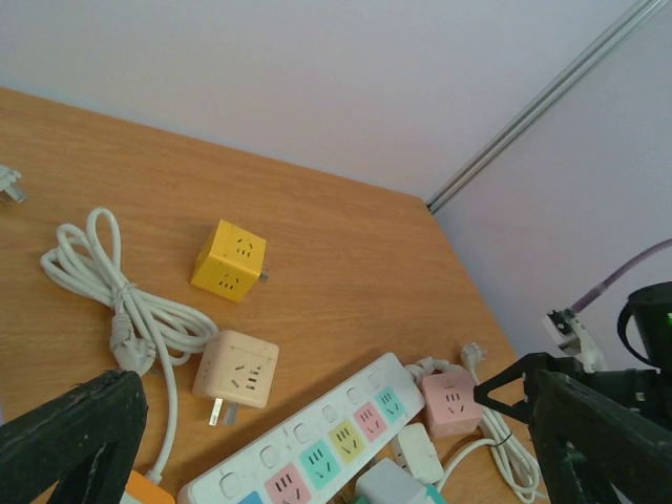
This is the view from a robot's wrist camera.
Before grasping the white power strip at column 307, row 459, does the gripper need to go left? yes
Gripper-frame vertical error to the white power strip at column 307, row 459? Move the gripper 26.3 centimeters down.
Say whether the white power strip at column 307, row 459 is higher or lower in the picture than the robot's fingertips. The white power strip at column 307, row 459 is lower in the picture.
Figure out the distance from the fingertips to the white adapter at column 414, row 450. Something like 43.3 centimeters.
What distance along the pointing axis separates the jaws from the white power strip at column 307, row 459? 18.0 centimeters from the fingertips.
